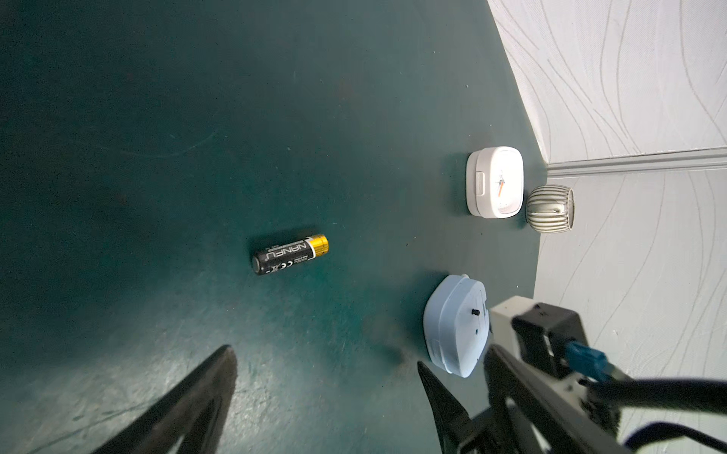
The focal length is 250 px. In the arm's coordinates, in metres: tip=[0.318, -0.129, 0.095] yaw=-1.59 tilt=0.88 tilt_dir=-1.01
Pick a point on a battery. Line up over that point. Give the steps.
Battery: pixel (278, 257)
Spot straight below the gripper: (263, 305)
Offset right in the picture ~ 0.007 m
Offset up in the picture ~ 0.027 m
Picture right, in the arm's axes = (cos(yaw), sin(yaw)) = (cos(-1.59), sin(-1.59)) = (-0.019, -1.000)
Picture up, in the arm's axes = (-sin(yaw), cos(yaw)) = (1.000, -0.019)
Move = offset right * picture right + offset up * picture up = 0.007 * (-0.019, -1.000) + 0.027 * (1.000, -0.019) = (0.027, -0.008) m
New position = tip + move = (0.318, -0.129) + (0.027, -0.008) = (0.345, -0.137) m
Length of the move = sqrt(0.027**2 + (-0.008)**2) = 0.028 m
Lined up before the move (within 0.02 m)? 0.028 >= 0.02, so no
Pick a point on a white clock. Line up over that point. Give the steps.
White clock: pixel (493, 164)
Spot straight below the gripper: (263, 305)
Offset right in the picture ~ 0.285 m
Offset up in the picture ~ 0.106 m
Picture right, in the arm's axes = (cos(yaw), sin(yaw)) = (cos(-1.59), sin(-1.59)) = (-0.019, -1.000)
Picture up, in the arm's axes = (-sin(yaw), cos(yaw)) = (1.000, -0.019)
Move = offset right * picture right + offset up * picture up = 0.285 * (-0.019, -1.000) + 0.106 * (1.000, -0.019) = (0.101, -0.287) m
New position = tip + move = (0.318, -0.129) + (0.101, -0.287) = (0.419, -0.416) m
Length of the move = sqrt(0.101**2 + (-0.287)**2) = 0.304 m
Lined up before the move (within 0.02 m)? 0.304 >= 0.02, so no
